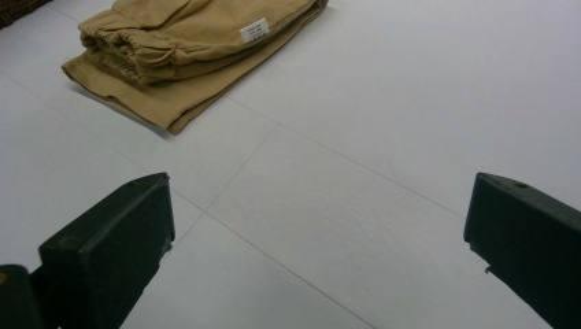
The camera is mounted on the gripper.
The camera's distance to the spot at pixel (x=444, y=73) is greater than its distance to the spot at pixel (x=302, y=162) by 43 millimeters.
From the camera's viewpoint, the closer of the spot at pixel (x=54, y=180) and the spot at pixel (x=272, y=45) is the spot at pixel (x=54, y=180).
The distance between the lens and the spot at pixel (x=463, y=33) is 299 millimeters.
The distance between the lens and the spot at pixel (x=188, y=91) is 261 millimeters.
The spot at pixel (x=370, y=145) sits 234 millimeters from the camera.
The spot at pixel (x=463, y=33) and the spot at pixel (x=54, y=180) sit about 392 millimeters from each other.
Measured in 3D, the distance from the spot at pixel (x=272, y=45) to the spot at pixel (x=188, y=91) is 90 millimeters.
